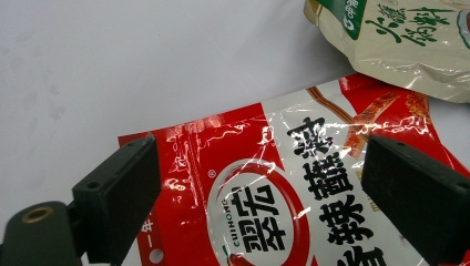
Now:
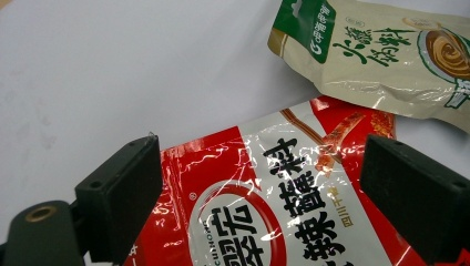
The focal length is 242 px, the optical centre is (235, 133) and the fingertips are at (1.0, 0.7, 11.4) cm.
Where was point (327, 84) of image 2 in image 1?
[361, 61]
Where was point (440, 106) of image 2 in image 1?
out of view
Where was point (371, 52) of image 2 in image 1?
[406, 31]
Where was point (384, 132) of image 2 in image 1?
[420, 113]
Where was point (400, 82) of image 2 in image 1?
[440, 62]
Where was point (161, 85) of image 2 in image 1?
[178, 58]
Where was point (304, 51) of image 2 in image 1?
[338, 24]
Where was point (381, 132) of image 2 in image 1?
[417, 113]
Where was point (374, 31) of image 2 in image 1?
[408, 10]
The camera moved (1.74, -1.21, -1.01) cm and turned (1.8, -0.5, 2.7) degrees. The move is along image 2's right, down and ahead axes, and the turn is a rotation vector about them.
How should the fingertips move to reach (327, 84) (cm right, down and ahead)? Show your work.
Match in image 1: (361, 61)
Lens distortion: small
With the camera's turn undone = (361, 61) rotated by (-1.8, 0.5, -2.7) degrees = (359, 63)
Parallax in x = 359 - 327 = 32 px
Pixels from centre = 359 - 235 = 124 px
Depth = (focal length * move right - pixels from centre * move ahead) / parallax = (242 * 1.74 - 124 * (-1.01)) / 32 = (421.08 - (-125.24)) / 32 = 546.32 / 32 = 17.1 cm
Right of the camera = (x - centre x) * depth / focal length = (327 - 235) * 17.1 / 242 = 6.5 cm
Down from the camera = (y - centre y) * depth / focal length = (84 - 133) * 17.1 / 242 = -3.5 cm
Offset = (right, down, depth) - fingertips = (6.5, -3.5, 17.1) - (1.0, 0.7, 11.4) = (5.5, -4.2, 5.7) cm
Between the fingers? no
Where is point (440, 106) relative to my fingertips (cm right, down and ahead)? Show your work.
Match in image 1: out of view, so can't triangulate
Depth by eye: about 16.3 cm
Right of the camera: about 14.0 cm
Down from the camera: about -1.8 cm
Offset = (right, down, depth) - fingertips = (14.0, -1.8, 16.3) - (1.0, 0.7, 11.4) = (13.0, -2.5, 4.9) cm
Between the fingers? no
